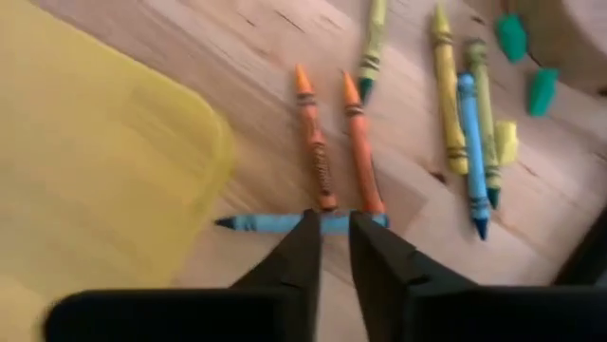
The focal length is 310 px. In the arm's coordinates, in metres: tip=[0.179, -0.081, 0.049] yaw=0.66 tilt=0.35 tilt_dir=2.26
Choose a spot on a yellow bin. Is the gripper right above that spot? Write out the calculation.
Yellow bin: pixel (86, 180)
Spot straight below the gripper: (330, 203)
Error right in the image ≈ -0.133 m
Error up in the image ≈ 0.012 m
Image right, in the arm's axes = (cos(yaw), sin(yaw)) = (cos(0.66), sin(0.66)) = (0.790, 0.613)
Image up, in the arm's axes = (-sin(yaw), cos(yaw)) = (-0.613, 0.790)
Move = error right × image right + error up × image up = -0.133 × (0.790, 0.613) + 0.012 × (-0.613, 0.790) = (-0.112, -0.072) m
Goal = tip + move = (0.179, -0.081) + (-0.112, -0.072) = (0.067, -0.153) m
Distance to move = √((-0.112)² + (-0.072)²) = 0.133 m
Lined up (within 0.02 m)? 0.133 ≥ 0.02, so no
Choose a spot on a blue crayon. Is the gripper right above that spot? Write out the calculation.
Blue crayon: pixel (276, 223)
Spot straight below the gripper: (330, 203)
Error right in the image ≈ -0.029 m
Error up in the image ≈ -0.012 m
Image right, in the arm's axes = (cos(yaw), sin(yaw)) = (cos(0.66), sin(0.66)) = (0.790, 0.613)
Image up, in the arm's axes = (-sin(yaw), cos(yaw)) = (-0.613, 0.790)
Move = error right × image right + error up × image up = -0.029 × (0.790, 0.613) + (-0.012) × (-0.613, 0.790) = (-0.016, -0.027) m
Goal = tip + move = (0.179, -0.081) + (-0.016, -0.027) = (0.163, -0.108) m
Distance to move = √((-0.016)² + (-0.027)²) = 0.031 m
Lined up (within 0.02 m)? 0.031 ≥ 0.02, so no
